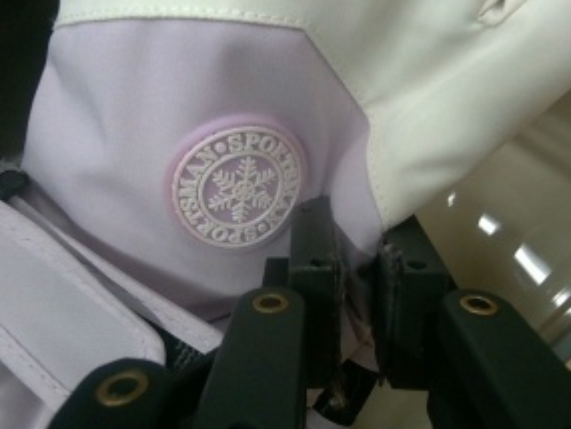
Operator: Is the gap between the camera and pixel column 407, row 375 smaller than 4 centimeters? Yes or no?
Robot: no
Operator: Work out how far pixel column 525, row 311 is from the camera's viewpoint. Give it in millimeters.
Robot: roughly 183 millimeters
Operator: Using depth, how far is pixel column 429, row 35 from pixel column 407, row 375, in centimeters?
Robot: roughly 6.2 centimeters
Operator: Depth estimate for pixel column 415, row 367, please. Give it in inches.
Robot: roughly 3.1 inches
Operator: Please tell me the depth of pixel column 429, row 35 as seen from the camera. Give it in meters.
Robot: roughly 0.077 meters
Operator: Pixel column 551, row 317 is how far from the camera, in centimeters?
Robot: roughly 17.9 centimeters
